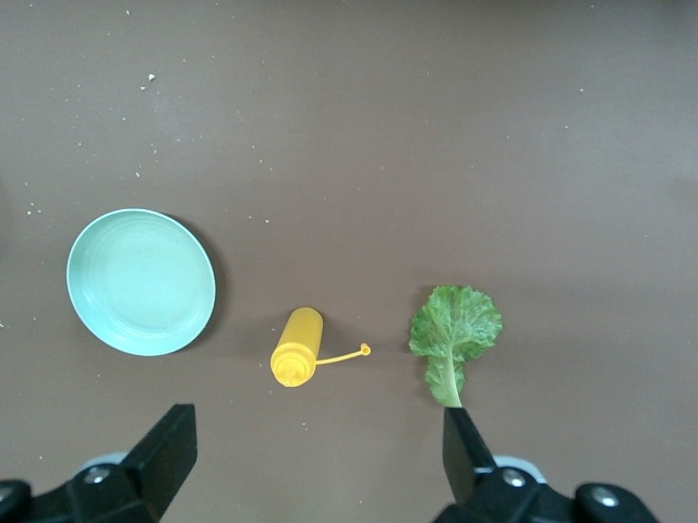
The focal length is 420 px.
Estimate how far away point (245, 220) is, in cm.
55.4
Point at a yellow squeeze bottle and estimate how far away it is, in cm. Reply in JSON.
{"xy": [295, 359], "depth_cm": 42.5}
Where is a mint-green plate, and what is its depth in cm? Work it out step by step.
Pixel: (142, 282)
Opposite edges: (86, 227), (195, 336)
Span in pixels = sqrt((195 - 86)**2 + (336 - 227)**2) = 154 px
Actual span ~ 19.9 cm
Distance from the camera = focal length * actual span / span in pixels = 420 * 19.9 / 154 = 54.3 cm
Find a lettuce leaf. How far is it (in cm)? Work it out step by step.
Pixel: (456, 326)
Opposite edges: (426, 381), (475, 291)
Span in pixels = sqrt((475 - 426)**2 + (381 - 291)**2) = 102 px
Actual span ~ 13.8 cm
Distance from the camera = focal length * actual span / span in pixels = 420 * 13.8 / 102 = 56.8 cm
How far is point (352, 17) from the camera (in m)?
0.505
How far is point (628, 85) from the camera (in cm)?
50.8
